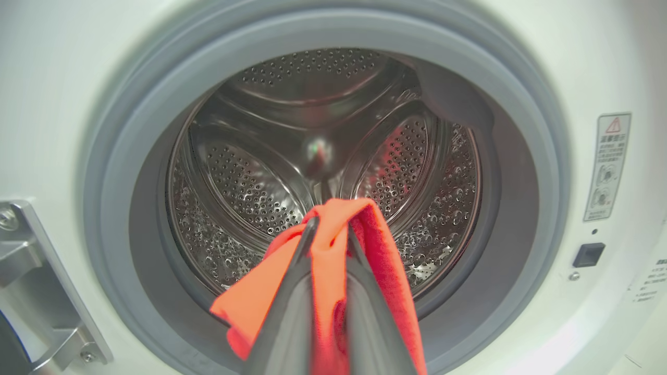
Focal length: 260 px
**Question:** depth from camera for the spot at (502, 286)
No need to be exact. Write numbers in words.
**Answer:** Nineteen centimetres

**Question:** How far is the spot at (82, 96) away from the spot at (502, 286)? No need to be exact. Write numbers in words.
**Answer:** Twenty-eight centimetres

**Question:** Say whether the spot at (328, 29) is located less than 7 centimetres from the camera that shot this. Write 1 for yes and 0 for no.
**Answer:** 0

